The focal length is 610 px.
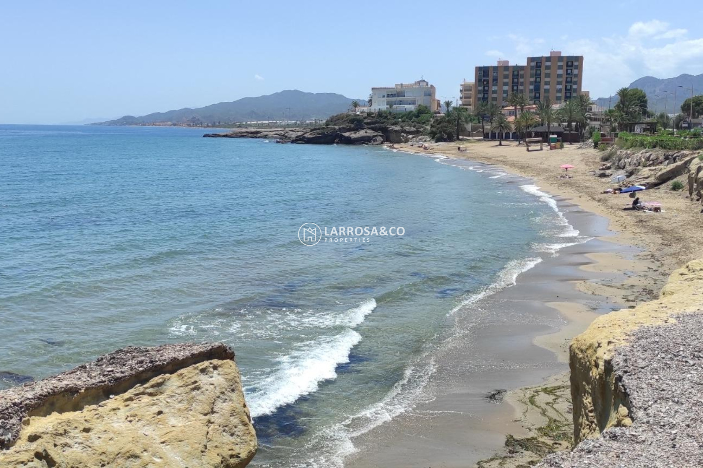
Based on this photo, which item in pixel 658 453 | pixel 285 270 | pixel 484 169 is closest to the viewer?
pixel 658 453

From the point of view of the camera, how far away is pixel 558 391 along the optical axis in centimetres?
1310

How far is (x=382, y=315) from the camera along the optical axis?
739 inches

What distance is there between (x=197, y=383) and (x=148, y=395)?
2.20 ft

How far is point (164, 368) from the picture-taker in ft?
27.5

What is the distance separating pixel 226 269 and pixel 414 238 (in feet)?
34.8

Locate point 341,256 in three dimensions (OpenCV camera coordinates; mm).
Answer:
(-445, 979, 26859)

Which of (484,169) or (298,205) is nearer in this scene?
(298,205)

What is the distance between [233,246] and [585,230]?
698 inches

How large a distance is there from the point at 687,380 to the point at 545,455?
287 centimetres

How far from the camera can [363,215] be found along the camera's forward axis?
3881cm

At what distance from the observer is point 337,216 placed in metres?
38.3

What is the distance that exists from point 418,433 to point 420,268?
1313 centimetres

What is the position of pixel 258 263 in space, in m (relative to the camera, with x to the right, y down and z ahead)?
(-3.86, 1.24, 25.30)

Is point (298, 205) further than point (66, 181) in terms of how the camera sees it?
No

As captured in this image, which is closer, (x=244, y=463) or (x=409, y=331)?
(x=244, y=463)

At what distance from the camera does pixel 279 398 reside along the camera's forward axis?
1314 cm

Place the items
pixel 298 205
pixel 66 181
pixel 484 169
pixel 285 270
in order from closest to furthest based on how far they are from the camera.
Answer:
1. pixel 285 270
2. pixel 298 205
3. pixel 66 181
4. pixel 484 169

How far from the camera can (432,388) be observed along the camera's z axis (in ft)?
44.7

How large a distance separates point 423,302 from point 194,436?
13.1 metres

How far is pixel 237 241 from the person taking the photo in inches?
1173

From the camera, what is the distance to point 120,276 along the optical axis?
74.6ft

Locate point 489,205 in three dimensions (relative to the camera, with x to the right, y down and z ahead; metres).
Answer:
(9.51, -1.98, 41.91)
